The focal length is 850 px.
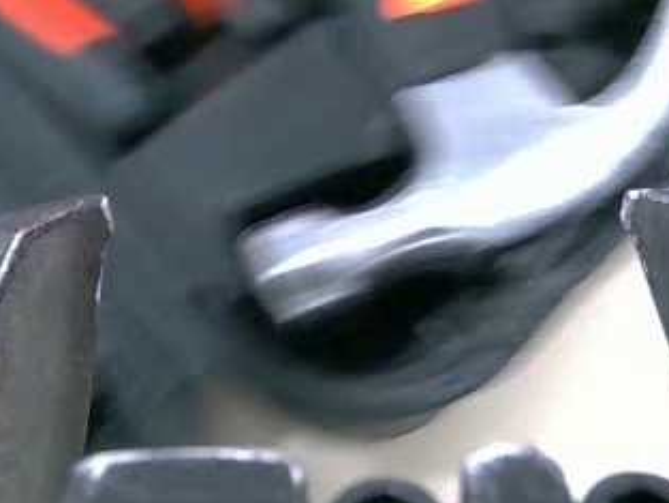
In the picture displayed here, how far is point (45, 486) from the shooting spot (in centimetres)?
7.5

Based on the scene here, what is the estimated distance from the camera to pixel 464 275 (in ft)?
0.492

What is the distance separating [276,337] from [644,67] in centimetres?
8.6

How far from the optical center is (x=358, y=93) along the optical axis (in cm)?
16.7

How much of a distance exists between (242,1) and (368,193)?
2.09 inches

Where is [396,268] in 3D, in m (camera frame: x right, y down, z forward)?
(0.011, 0.003, 0.149)

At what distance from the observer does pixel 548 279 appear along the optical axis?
154 mm

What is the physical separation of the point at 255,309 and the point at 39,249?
2.81 inches

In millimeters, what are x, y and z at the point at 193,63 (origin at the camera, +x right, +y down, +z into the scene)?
(-30, -39, 175)

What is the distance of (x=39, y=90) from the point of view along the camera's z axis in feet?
0.556

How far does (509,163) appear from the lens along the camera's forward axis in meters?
0.154

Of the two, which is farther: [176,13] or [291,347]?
[176,13]

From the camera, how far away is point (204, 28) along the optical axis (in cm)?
17.9

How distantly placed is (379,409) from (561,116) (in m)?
0.064

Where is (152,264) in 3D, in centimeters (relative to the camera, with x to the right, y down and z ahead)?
(-3.2, 0.2, 15.0)

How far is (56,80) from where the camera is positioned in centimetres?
17.1

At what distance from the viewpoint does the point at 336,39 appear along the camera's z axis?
0.172m

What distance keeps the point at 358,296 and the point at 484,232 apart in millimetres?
24

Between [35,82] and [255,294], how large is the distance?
0.067 m
